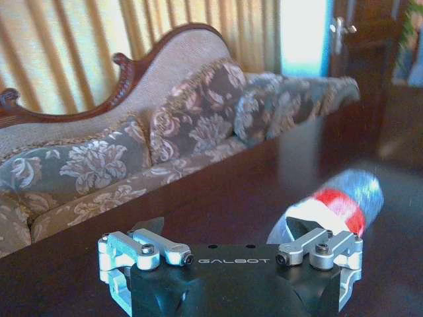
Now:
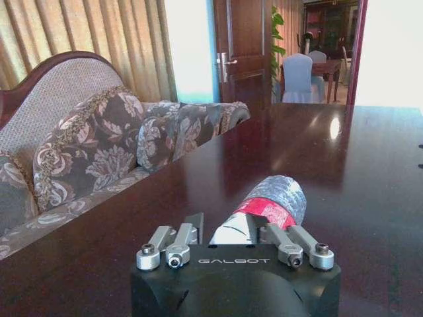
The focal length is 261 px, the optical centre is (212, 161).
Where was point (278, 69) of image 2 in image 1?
[412, 34]
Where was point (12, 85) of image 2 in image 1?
[140, 56]
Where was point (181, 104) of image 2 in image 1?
[283, 77]
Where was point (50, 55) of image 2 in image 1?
[170, 26]
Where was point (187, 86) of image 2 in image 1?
[293, 55]
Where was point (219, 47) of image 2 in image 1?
[336, 11]
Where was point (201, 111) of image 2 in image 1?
[303, 87]
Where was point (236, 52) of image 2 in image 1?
[357, 16]
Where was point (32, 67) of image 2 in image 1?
[156, 38]
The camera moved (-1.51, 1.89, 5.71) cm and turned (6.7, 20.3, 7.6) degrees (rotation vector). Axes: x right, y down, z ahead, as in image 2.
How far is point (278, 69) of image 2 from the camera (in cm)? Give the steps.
In image 1: (412, 34)
Lens distortion: small
With the camera's turn undone = (412, 34) rotated by (-6.7, -20.3, -7.6) degrees = (275, 72)
Shift in x = 275 - 278 = -3 px, too small to triangulate
Estimated depth: about 401.3 cm
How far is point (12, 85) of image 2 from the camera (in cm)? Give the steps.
In image 1: (140, 56)
Lens distortion: small
With the camera's turn undone = (140, 56) rotated by (-6.7, -20.3, -7.6) degrees = (16, 92)
Shift in y = 92 - 85 = 7 px, too small to triangulate
Estimated depth: about 170.1 cm
